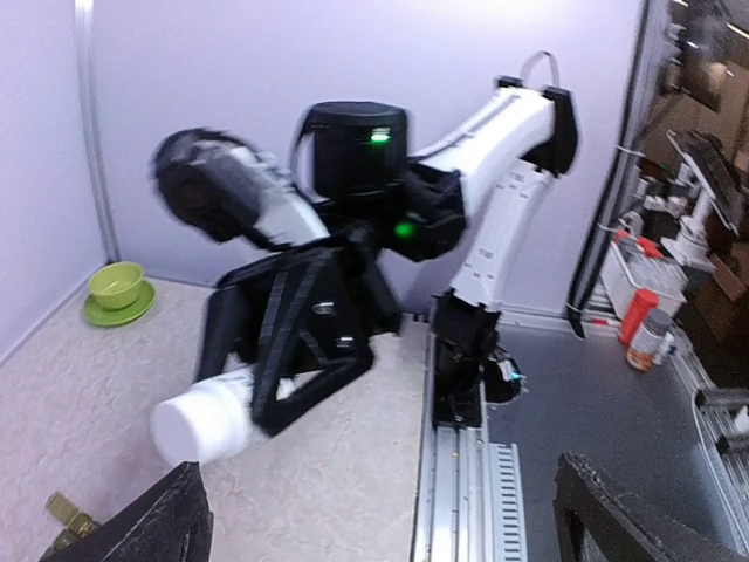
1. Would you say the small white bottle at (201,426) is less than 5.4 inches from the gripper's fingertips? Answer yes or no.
Yes.
